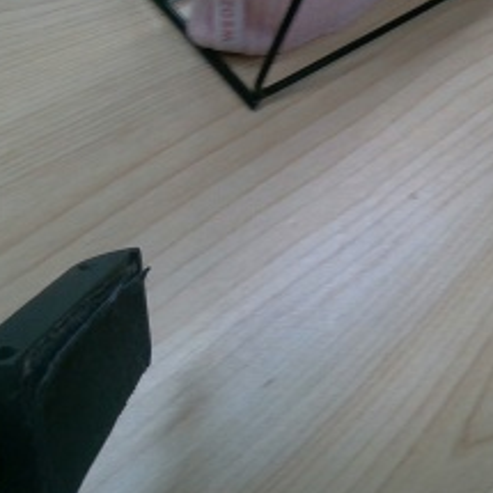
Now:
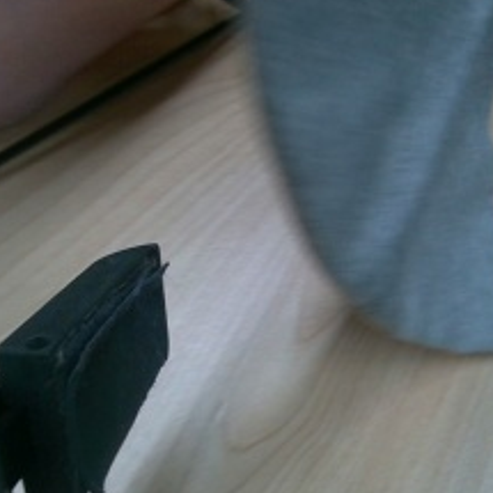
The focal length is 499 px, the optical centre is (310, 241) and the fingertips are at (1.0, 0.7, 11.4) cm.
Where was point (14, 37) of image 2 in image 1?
out of view
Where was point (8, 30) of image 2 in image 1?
out of view
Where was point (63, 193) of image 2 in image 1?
[376, 104]
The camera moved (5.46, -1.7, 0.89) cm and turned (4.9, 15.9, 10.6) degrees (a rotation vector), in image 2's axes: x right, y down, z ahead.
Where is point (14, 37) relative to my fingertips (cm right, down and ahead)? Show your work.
In image 1: out of view, so can't triangulate
Depth by eye ≈ 16.0 cm
Right of the camera = (x - centre x) · depth / focal length = (14 - 310) · 16.0 / 499 = -9.5 cm
Down from the camera = (y - centre y) · depth / focal length = (37 - 241) · 16.0 / 499 = -6.5 cm
Offset = (right, down, depth) - fingertips = (-9.5, -6.5, 16.0) - (1.0, 0.7, 11.4) = (-10.5, -7.2, 4.6) cm
Between the fingers? no
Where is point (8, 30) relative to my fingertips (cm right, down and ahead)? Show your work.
In image 1: out of view, so can't triangulate
Depth by eye ≈ 15.7 cm
Right of the camera = (x - centre x) · depth / focal length = (8 - 310) · 15.7 / 499 = -9.5 cm
Down from the camera = (y - centre y) · depth / focal length = (30 - 241) · 15.7 / 499 = -6.6 cm
Offset = (right, down, depth) - fingertips = (-9.5, -6.6, 15.7) - (1.0, 0.7, 11.4) = (-10.5, -7.3, 4.3) cm
Between the fingers? no
